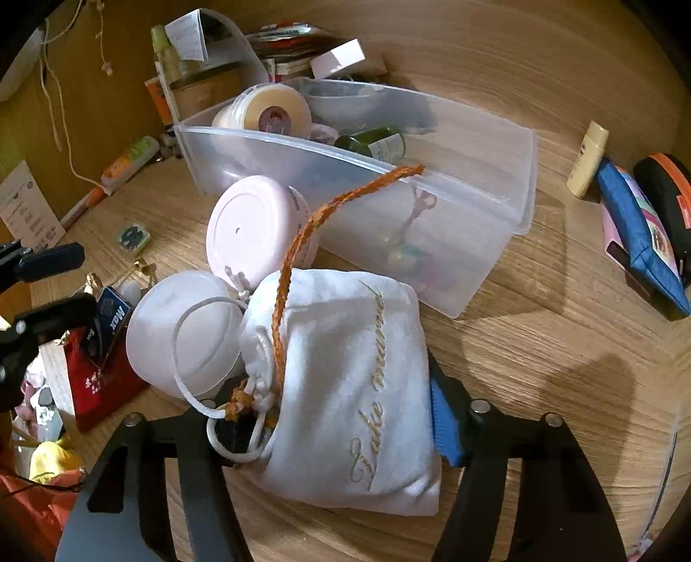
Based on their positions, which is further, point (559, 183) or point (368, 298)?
point (559, 183)

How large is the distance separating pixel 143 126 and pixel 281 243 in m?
0.438

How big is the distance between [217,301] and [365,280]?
0.216 feet

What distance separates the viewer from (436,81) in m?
0.255

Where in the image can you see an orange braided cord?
[311,229]

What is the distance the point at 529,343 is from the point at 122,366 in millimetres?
238

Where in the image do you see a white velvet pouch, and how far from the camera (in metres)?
(350,389), 0.082 metres

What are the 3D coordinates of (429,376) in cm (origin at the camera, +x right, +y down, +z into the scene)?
(3.4, 3.4, 9.4)

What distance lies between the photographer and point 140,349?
99 millimetres

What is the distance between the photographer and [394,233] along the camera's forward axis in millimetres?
120

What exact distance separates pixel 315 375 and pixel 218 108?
24.1cm

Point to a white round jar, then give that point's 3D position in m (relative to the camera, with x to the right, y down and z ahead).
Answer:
(186, 333), at (-0.069, 0.020, 0.103)

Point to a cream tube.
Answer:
(587, 160)

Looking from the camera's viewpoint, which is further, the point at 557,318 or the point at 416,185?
the point at 557,318

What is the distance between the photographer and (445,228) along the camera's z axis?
0.320 ft

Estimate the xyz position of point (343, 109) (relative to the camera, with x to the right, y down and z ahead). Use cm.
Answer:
(0.2, -19.4, 24.5)

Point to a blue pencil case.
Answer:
[639, 242]

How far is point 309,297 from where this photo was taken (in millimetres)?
90

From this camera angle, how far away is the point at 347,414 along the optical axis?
7.8 centimetres

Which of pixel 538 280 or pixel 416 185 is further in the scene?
pixel 538 280

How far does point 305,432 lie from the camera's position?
71 millimetres

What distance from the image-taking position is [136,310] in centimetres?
11.2

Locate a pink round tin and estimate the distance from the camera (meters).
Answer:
[255, 229], 0.118 meters
